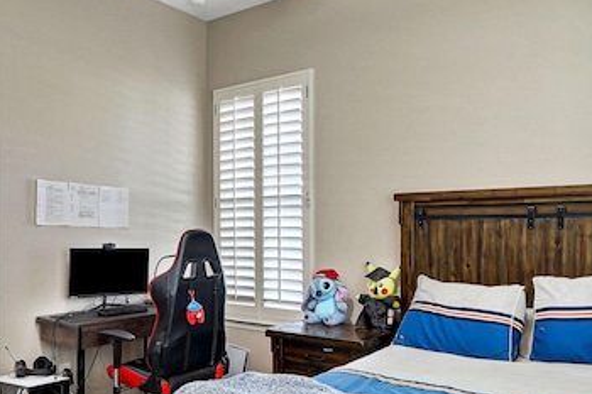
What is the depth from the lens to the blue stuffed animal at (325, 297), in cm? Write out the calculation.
Edges: (326, 268), (326, 326)
Real size across the line of sight ≈ 34.7 cm
Size in pixels = 326 - 268 = 58 px
Focal length ≈ 550 px
Depth = focal length * real size / size in pixels = 550 * 34.7 / 58 = 329.1 cm
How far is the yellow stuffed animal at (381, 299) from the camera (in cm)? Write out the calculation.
Edges: (381, 266), (376, 330)
Real size across the line of sight ≈ 36.6 cm
Size in pixels = sqrt((381 - 376)^2 + (330 - 266)^2) = 64 px
Depth = focal length * real size / size in pixels = 550 * 36.6 / 64 = 314.5 cm
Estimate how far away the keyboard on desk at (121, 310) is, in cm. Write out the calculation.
Edges: (94, 310), (149, 309)
Real size across the line of sight ≈ 34.3 cm
Size in pixels = sqrt((149 - 94)^2 + (310 - 309)^2) = 55 px
Depth = focal length * real size / size in pixels = 550 * 34.3 / 55 = 343.0 cm
